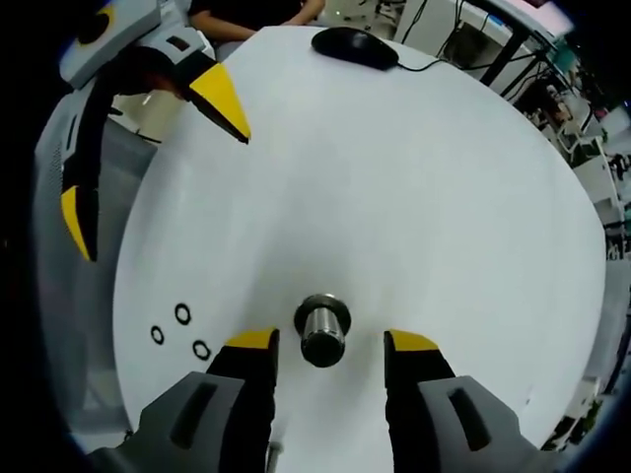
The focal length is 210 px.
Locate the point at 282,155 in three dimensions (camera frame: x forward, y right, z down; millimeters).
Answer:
(162, -33, -72)

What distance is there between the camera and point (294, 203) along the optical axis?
0.510 feet

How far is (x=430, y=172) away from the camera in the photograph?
161 millimetres

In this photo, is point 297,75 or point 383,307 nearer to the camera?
point 383,307

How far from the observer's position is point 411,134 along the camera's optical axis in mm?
167

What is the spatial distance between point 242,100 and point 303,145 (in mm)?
98

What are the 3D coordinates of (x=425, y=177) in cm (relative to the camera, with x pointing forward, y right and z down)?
(16.0, 9.0, -5.5)

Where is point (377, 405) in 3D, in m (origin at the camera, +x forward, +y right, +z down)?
(0.132, 0.047, 0.139)

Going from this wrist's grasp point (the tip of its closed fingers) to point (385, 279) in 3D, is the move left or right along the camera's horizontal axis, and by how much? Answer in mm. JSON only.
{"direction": "right", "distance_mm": 42}

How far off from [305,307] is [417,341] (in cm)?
7.2

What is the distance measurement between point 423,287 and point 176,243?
0.21 meters

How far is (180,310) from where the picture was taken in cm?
14.2

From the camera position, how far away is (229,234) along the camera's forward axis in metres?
0.15

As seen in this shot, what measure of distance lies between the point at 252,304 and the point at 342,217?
0.09 m

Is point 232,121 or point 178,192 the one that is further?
point 178,192

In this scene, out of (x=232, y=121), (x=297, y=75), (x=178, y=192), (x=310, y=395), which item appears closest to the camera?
(x=232, y=121)

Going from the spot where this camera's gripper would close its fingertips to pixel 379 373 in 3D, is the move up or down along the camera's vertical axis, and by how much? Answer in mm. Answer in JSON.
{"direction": "down", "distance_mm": 43}

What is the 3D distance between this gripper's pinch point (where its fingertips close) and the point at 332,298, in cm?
2.6

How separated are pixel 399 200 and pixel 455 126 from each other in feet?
0.42

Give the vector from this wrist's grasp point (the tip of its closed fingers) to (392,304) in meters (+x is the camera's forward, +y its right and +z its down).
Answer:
(0.020, 0.049, -0.014)

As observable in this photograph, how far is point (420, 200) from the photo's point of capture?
0.16m

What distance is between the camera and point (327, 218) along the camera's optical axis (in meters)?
0.15

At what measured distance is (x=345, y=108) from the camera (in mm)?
170

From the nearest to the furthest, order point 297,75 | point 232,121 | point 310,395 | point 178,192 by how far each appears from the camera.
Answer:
point 232,121, point 310,395, point 178,192, point 297,75

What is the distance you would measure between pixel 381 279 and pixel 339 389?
0.311 ft

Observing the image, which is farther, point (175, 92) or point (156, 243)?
point (156, 243)

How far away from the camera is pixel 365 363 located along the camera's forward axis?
139 millimetres
